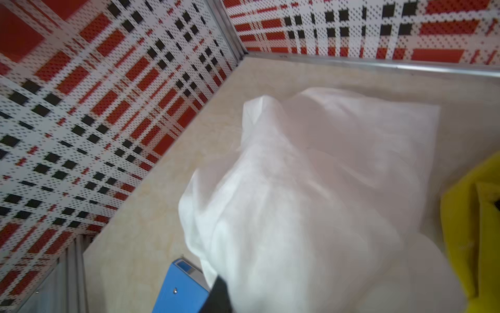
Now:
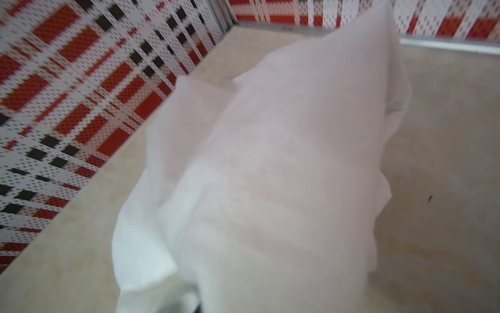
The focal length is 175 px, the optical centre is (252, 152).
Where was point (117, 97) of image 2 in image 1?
[167, 112]
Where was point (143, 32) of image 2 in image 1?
[184, 67]
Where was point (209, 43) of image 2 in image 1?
[227, 69]
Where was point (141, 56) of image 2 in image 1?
[182, 83]
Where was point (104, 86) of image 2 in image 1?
[160, 105]
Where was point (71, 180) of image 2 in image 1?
[136, 171]
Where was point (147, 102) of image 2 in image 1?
[185, 115]
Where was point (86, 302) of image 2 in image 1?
[167, 232]
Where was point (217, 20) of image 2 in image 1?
[233, 52]
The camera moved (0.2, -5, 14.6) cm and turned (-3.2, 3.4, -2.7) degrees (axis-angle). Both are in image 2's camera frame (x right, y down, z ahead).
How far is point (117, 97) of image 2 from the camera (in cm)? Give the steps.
In image 1: (167, 112)
Lens distortion: small
With the camera's turn undone = (167, 112) rotated by (3.2, -3.4, 2.7) degrees = (155, 96)
Shift in x = 155 - 117 = 38 px
Pixels from centre = 155 - 252 = -97 px
Depth = (focal length · move right - pixels from centre · move ahead) / shift = (175 · 0.2 - (-97) · 14.6) / 38 = (35 - (-1416.2)) / 38 = 1451.2 / 38 = 38.2 cm
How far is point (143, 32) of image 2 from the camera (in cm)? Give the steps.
In image 1: (184, 67)
Lens distortion: small, but non-square pixels can throw off triangulation
Depth by eye ≈ 37.8 cm
